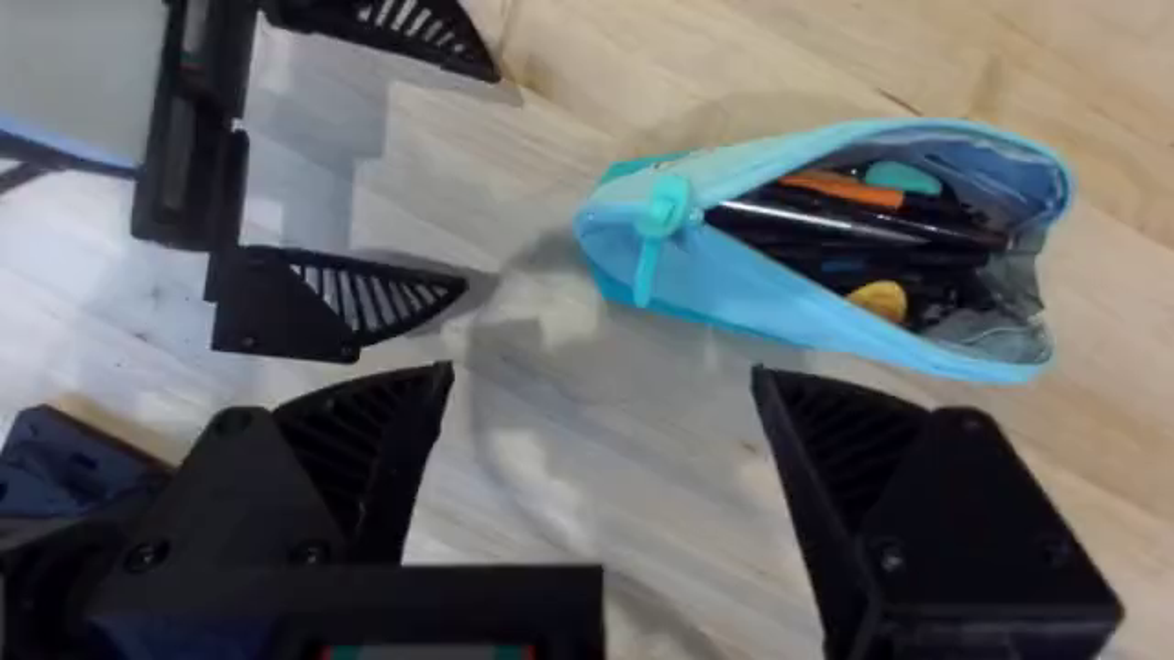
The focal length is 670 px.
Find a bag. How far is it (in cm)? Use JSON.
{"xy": [674, 266], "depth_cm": 31.5}
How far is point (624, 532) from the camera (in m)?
0.395
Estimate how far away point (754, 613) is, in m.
0.399
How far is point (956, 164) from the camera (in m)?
0.319
